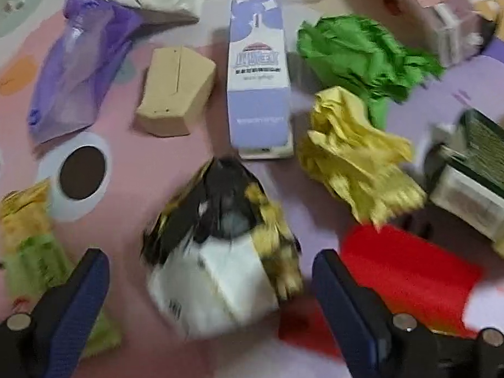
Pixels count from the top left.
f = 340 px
To get to the purple bag located at (x=78, y=72) in this view, which way must the lilac carton located at (x=259, y=77) slide, left or right?
[1] right
[2] left

2

How must the purple bag located at (x=78, y=72) translate in the camera frame (left/right, up/down, forward/back) to arrive where the red box located at (x=402, y=275) is?
[1] 18 centimeters right, then 12 centimeters up, then 5 centimeters back
[2] 18 centimeters left, then 12 centimeters up, then 5 centimeters back
[3] 18 centimeters right, then 12 centimeters down, then 5 centimeters back
[4] 18 centimeters left, then 12 centimeters down, then 5 centimeters back

3

is a 6 centimeters opening between the fingers too small for the tan box located at (x=177, y=94)?
[1] Yes
[2] No

2

Which way, left or right, should the purple bag located at (x=78, y=72) be dragged across the image to reach the tan box located at (x=177, y=94)?
[1] right
[2] left

1

Quick one: in the image, is the red box located at (x=402, y=275) down or up from the lilac carton located at (x=259, y=77)?
[1] up
[2] down

2

